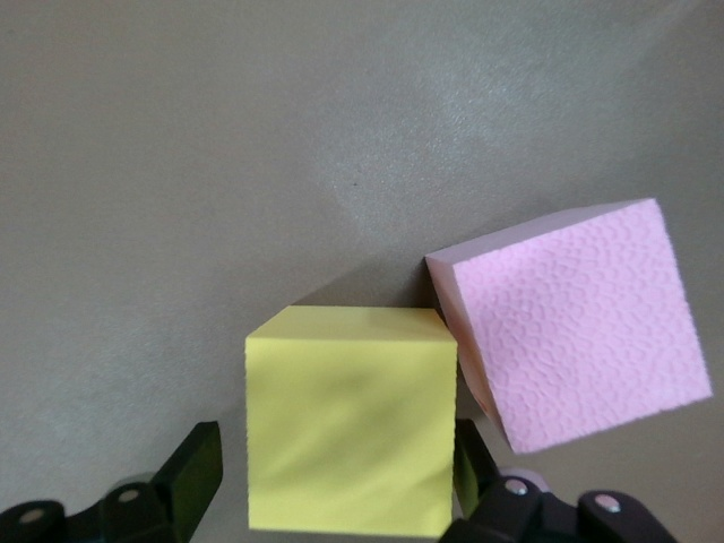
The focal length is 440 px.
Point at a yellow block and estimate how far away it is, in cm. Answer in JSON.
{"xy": [351, 385], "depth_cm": 12.9}
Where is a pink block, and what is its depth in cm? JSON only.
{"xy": [567, 308], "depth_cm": 12.3}
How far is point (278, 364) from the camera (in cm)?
13.0
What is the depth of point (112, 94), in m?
0.183
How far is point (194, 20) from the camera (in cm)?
18.0
